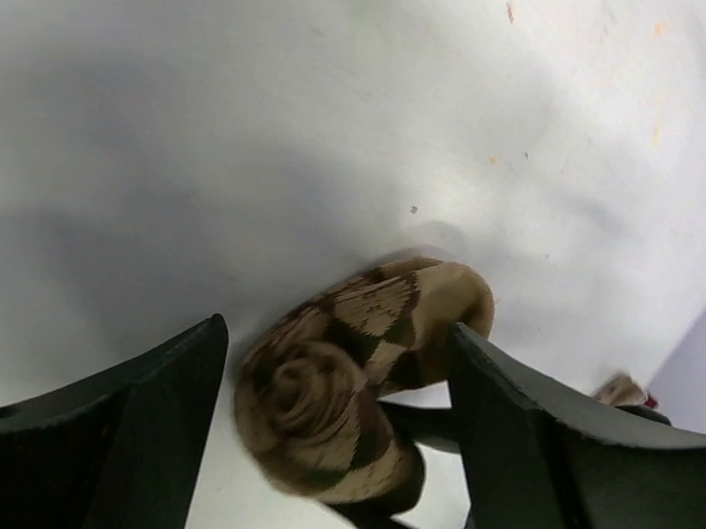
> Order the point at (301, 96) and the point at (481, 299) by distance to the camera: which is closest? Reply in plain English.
The point at (301, 96) is nearer the lens.
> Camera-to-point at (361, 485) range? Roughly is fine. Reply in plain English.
Its depth is about 156 millimetres.
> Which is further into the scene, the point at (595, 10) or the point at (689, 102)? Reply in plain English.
I'd go with the point at (689, 102).
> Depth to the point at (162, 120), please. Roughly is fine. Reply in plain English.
Close to 116 millimetres.
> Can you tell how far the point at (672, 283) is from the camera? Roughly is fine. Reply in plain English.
Approximately 449 millimetres.
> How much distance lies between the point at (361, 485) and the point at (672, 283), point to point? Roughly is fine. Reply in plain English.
Around 427 millimetres.
